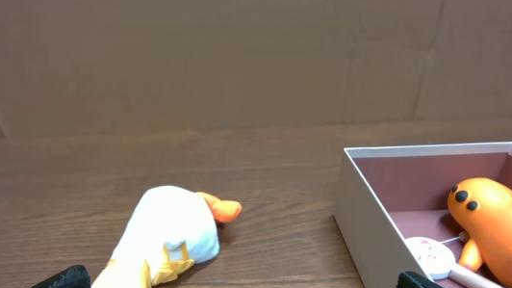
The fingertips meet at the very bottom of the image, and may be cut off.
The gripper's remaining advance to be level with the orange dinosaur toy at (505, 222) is 16.3 cm.
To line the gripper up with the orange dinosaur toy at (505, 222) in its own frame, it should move 23.8 cm to the right and 9.3 cm down.
